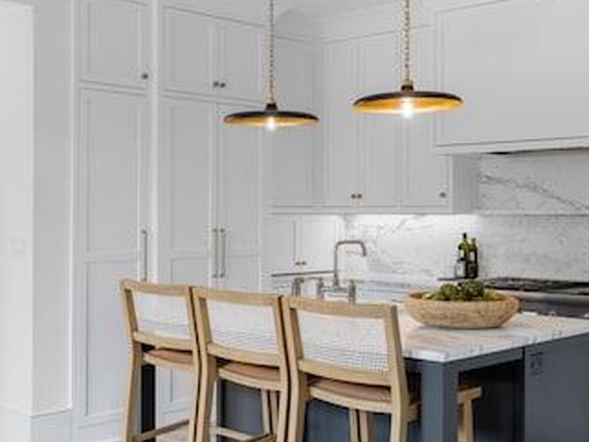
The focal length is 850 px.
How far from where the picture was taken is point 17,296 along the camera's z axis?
4.45 meters

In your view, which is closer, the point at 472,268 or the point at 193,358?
the point at 193,358

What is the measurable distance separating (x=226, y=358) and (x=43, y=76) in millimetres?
1996

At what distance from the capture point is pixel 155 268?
4.82 meters

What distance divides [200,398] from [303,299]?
719 millimetres

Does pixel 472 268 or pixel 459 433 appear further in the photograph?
pixel 472 268

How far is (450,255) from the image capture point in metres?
5.74

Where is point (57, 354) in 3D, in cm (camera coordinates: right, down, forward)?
(-122, 69, 444)

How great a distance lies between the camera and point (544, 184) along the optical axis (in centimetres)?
515

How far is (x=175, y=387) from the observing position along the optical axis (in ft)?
16.5

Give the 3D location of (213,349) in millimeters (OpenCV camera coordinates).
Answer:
(-300, 477, 3189)

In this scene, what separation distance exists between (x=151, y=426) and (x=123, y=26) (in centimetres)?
220

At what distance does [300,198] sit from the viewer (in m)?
5.86

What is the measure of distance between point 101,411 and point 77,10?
2.14 metres

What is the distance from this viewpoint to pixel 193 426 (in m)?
3.31

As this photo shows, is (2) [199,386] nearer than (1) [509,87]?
Yes

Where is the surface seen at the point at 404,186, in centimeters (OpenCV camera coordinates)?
(72, -23, 554)

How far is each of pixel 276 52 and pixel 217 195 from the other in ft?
3.68

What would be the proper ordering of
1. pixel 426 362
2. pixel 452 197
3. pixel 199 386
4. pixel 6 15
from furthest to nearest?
pixel 452 197 > pixel 6 15 > pixel 199 386 > pixel 426 362

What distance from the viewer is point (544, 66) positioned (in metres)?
4.66

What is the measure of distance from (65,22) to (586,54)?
2.75 m

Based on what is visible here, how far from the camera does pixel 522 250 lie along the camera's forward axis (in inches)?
208

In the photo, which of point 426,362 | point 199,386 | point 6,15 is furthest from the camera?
point 6,15
